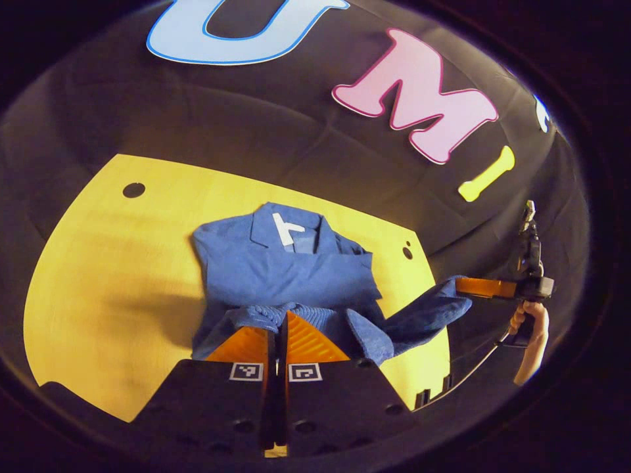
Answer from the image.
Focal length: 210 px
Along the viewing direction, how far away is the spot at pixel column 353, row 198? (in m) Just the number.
0.64
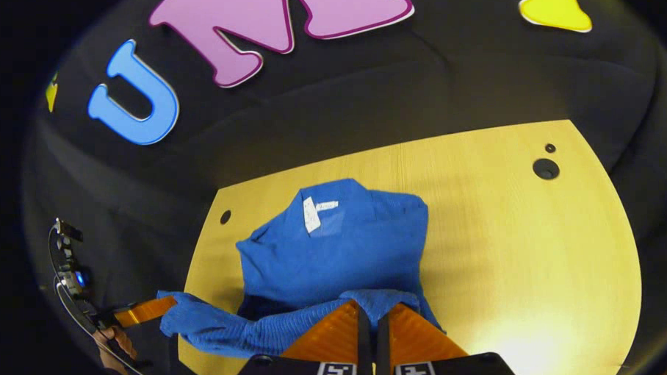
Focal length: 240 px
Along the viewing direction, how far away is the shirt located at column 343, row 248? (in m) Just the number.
0.42
